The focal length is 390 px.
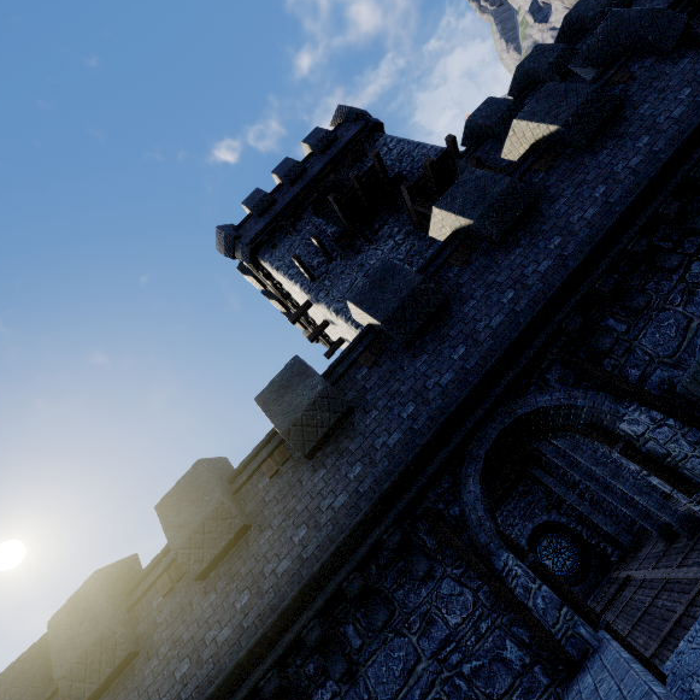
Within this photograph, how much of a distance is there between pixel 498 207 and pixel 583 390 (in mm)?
4131

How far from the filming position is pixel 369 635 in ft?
20.9

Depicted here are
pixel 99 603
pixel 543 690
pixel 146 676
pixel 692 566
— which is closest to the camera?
pixel 543 690

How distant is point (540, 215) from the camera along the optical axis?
322 inches

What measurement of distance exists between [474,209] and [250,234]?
15.2m

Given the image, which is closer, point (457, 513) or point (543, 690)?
point (543, 690)

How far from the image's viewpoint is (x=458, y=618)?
600 centimetres

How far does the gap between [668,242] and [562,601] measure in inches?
261

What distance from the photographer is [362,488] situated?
7046mm

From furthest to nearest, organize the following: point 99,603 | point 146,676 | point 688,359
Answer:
point 99,603
point 146,676
point 688,359

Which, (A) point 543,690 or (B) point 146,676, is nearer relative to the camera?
(A) point 543,690

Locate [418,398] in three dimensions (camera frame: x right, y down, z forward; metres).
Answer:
(1.31, 0.91, 7.40)

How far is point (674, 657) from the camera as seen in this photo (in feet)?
20.2

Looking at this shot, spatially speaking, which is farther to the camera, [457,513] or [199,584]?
[199,584]

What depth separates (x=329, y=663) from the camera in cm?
632

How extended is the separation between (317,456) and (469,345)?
3694mm

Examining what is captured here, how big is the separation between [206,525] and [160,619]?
197 centimetres

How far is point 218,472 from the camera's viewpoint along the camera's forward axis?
27.4 ft

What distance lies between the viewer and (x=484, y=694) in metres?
5.49

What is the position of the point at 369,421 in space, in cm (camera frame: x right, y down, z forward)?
(37, 138, 760)

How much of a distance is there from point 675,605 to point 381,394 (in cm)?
731

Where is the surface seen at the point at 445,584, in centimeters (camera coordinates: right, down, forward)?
(152, 375, 627)

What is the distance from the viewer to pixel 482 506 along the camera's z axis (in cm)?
650
